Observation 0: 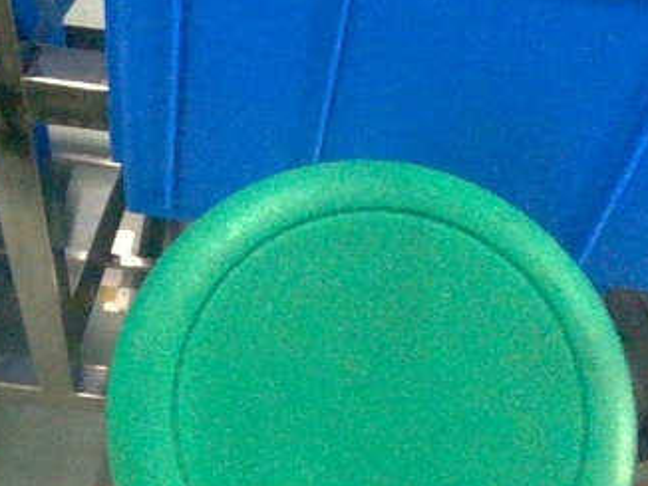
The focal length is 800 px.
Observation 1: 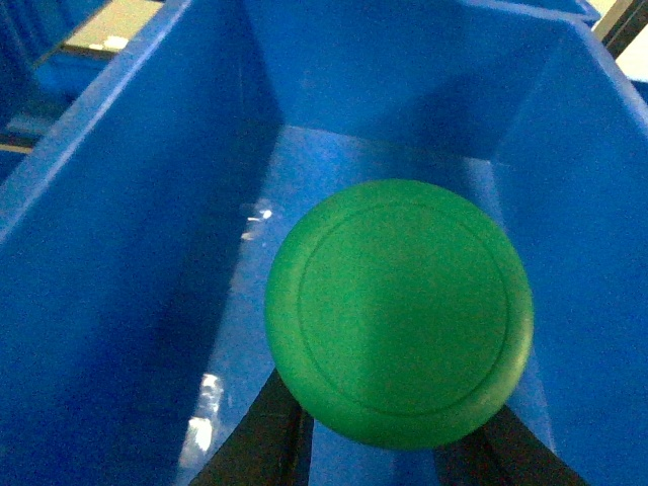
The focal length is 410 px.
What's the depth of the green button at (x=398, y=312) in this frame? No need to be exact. Approximately 6 cm
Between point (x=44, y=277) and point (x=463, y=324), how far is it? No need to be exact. Approximately 18 cm
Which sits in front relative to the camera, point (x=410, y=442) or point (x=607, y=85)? Point (x=410, y=442)
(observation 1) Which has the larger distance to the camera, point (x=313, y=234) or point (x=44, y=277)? Point (x=44, y=277)
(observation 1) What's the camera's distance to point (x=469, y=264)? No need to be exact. Approximately 7 cm
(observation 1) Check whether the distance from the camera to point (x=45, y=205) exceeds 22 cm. No
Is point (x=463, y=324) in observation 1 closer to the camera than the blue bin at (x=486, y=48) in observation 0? Yes
